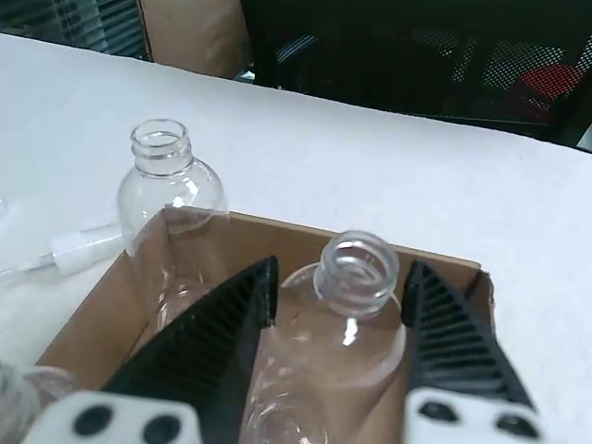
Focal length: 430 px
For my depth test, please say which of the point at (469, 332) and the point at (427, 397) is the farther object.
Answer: The point at (469, 332).
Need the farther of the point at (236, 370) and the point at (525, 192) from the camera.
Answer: The point at (525, 192).
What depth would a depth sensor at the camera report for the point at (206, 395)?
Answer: 8.5cm.
